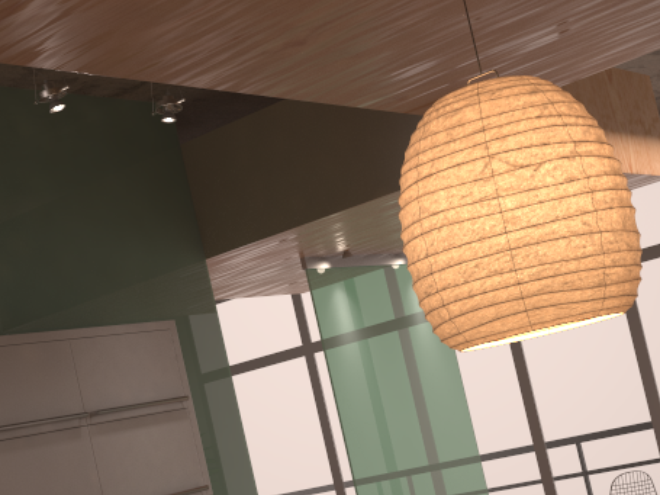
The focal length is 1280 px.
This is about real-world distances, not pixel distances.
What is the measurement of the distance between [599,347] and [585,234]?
25.8 feet

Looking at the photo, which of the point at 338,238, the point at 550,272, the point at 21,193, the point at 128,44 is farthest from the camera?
the point at 338,238

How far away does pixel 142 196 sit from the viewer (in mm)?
5976

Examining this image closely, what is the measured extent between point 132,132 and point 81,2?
117 inches

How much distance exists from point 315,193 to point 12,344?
66.7 inches

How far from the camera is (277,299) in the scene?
11.6 metres

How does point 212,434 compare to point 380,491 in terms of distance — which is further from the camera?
point 380,491

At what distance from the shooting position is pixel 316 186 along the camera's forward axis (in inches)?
228

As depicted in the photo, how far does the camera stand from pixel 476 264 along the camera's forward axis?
83.0 inches

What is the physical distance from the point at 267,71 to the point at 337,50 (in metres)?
0.23

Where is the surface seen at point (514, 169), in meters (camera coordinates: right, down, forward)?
(0.30, -0.13, 2.10)

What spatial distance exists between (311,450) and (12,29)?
337 inches

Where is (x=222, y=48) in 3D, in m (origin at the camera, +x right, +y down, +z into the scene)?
(-0.30, -0.56, 3.68)

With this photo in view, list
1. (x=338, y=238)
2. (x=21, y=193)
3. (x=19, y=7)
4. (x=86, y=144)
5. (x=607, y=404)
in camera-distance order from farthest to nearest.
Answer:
(x=607, y=404)
(x=338, y=238)
(x=86, y=144)
(x=21, y=193)
(x=19, y=7)

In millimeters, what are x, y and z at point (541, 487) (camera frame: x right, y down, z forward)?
(1682, 1900, 10036)

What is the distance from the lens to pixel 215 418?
19.5 feet

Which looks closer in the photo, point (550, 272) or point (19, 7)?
point (550, 272)

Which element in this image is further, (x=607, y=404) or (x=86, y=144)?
(x=607, y=404)

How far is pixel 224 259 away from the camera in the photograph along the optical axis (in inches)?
249

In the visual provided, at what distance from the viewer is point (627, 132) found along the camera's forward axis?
21.9 feet

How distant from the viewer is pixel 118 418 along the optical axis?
4.95m

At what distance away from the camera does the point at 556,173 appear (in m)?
2.11

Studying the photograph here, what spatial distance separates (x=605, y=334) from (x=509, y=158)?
7.84m
